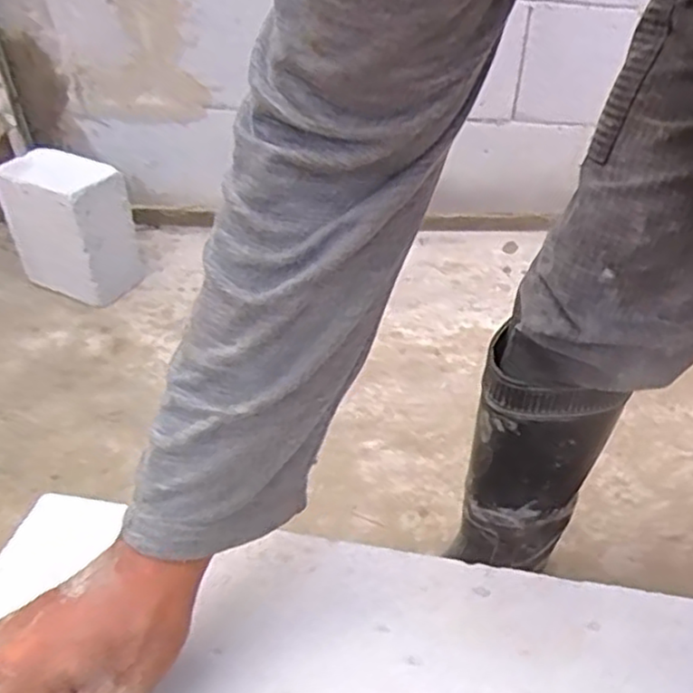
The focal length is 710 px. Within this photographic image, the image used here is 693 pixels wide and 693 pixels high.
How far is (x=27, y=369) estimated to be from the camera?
1123mm

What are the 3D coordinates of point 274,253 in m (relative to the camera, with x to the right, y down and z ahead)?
(-0.030, -0.039, 0.313)

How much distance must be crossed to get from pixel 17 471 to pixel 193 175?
0.65 m

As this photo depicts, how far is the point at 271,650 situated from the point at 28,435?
69.6cm

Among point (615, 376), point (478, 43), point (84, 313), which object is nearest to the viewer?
point (478, 43)

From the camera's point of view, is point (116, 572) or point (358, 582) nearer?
point (116, 572)

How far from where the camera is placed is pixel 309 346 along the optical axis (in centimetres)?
33.3

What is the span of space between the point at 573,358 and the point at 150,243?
1021 millimetres

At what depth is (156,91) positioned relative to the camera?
1274mm

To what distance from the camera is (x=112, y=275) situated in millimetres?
1202

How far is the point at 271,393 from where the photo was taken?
33.8 centimetres

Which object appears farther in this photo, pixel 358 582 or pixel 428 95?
pixel 358 582

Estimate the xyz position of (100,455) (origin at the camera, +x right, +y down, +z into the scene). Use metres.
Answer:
(-0.315, 0.143, 0.972)

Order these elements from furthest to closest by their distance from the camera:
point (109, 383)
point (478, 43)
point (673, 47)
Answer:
point (109, 383)
point (673, 47)
point (478, 43)

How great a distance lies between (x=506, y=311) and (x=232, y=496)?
95.9 centimetres

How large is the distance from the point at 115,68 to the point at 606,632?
1172mm

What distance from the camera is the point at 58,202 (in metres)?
1.12

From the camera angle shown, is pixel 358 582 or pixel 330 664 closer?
pixel 330 664

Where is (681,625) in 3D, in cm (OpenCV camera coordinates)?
(21.7, 18.1, 42.6)

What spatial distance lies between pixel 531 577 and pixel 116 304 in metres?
0.94

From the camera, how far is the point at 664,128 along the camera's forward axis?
1.362ft

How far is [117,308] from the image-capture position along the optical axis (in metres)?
1.23

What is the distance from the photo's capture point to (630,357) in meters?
0.49
